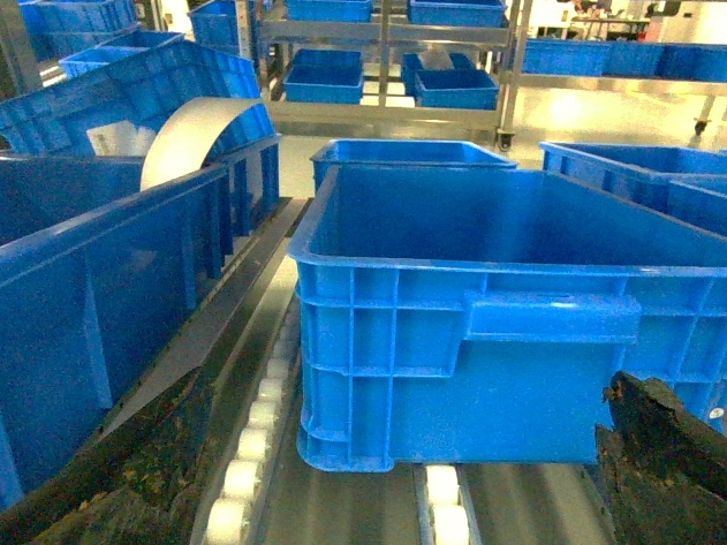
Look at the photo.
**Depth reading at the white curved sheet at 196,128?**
0.610 m

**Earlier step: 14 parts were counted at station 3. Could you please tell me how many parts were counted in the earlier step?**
In the earlier step, 14 parts were counted.

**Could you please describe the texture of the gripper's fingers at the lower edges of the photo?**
They look dark, rough and mottled.

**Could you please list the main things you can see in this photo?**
Blue plastic bins, white rollers, metal racks, gripper fingers, a curved pale sheet

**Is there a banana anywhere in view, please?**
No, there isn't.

